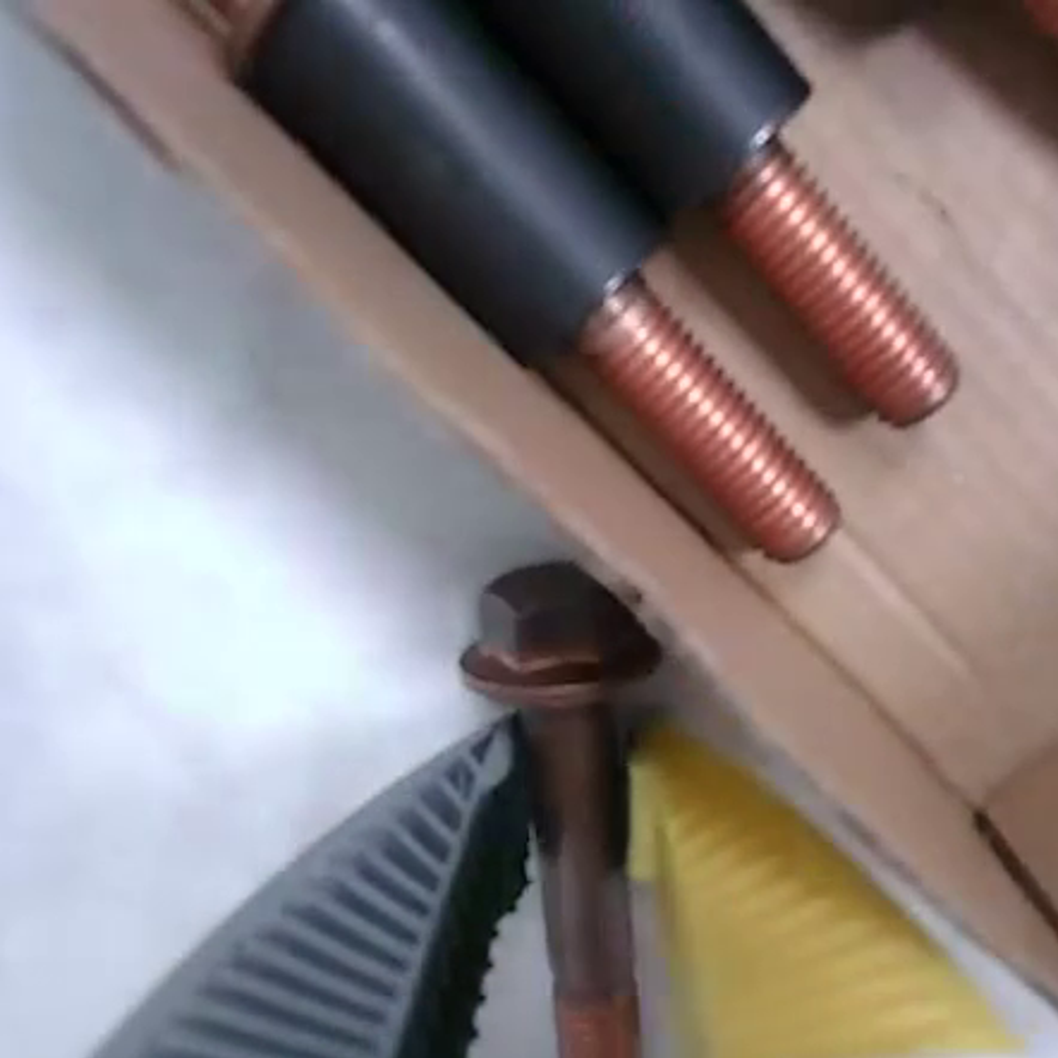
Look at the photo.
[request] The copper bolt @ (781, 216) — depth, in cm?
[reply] 10.9
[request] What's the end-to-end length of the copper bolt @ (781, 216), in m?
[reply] 0.032
